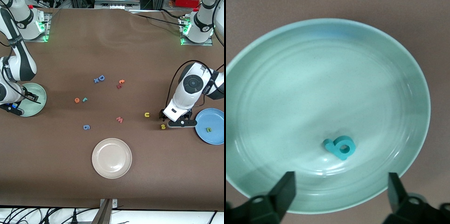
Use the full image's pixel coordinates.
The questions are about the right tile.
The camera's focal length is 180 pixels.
- How big is the gap between the gripper tips and the green plate at [255, 60] (centimetres)? Round it.
- Around 12 centimeters to the green plate at [255, 60].
